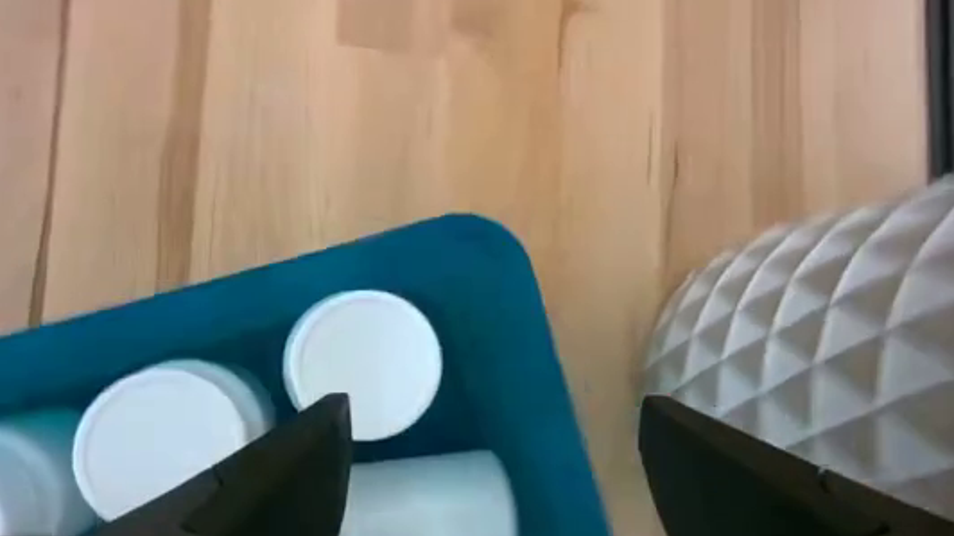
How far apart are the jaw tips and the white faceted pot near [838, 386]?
approx. 0.088 meters
